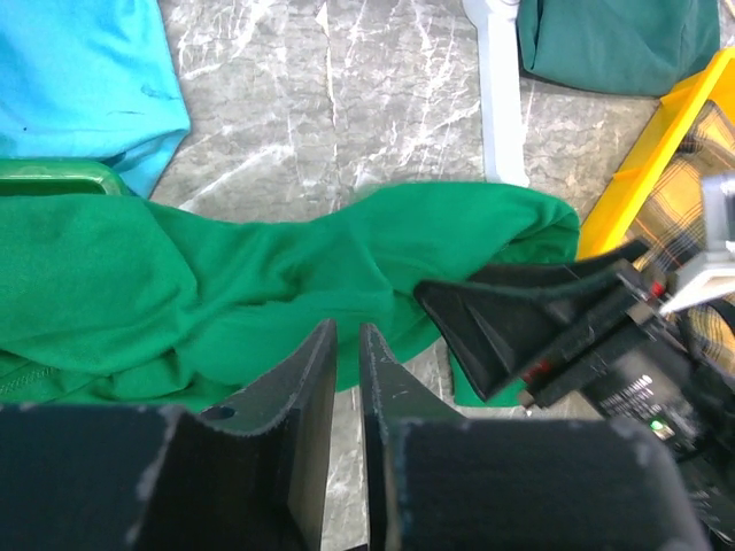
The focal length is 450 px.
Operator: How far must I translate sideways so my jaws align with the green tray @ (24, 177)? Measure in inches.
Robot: 6.5 in left.
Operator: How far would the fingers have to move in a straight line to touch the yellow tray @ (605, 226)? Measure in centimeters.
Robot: 34.4 cm.
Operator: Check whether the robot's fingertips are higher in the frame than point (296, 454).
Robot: Yes.
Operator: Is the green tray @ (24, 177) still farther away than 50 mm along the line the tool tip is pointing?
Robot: Yes.
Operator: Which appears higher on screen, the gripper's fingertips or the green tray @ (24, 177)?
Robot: The green tray @ (24, 177).
